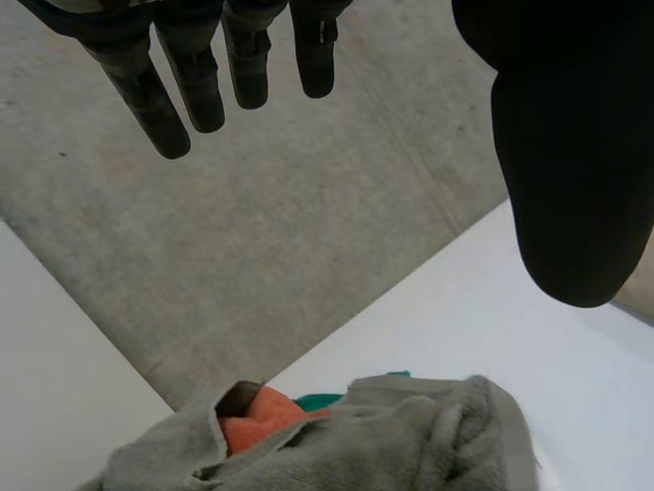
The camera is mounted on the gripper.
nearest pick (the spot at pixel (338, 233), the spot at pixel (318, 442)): the spot at pixel (318, 442)
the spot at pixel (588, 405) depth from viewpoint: 0.281 m
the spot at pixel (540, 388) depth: 0.318 m
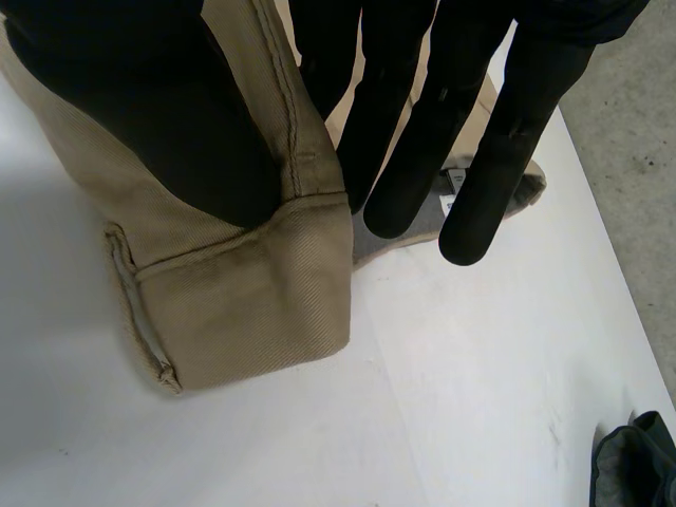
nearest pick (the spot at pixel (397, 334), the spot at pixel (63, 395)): the spot at pixel (63, 395)
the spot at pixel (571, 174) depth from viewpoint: 0.563 m
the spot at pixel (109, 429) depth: 0.126 m
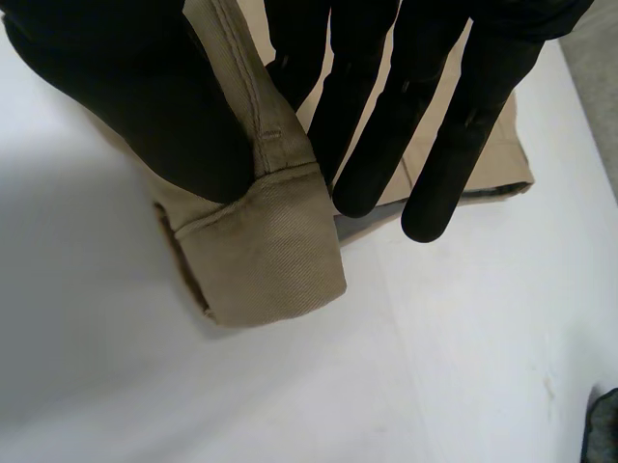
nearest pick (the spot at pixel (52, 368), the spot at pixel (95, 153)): the spot at pixel (52, 368)
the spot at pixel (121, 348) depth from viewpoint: 0.141 m
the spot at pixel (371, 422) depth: 0.197 m
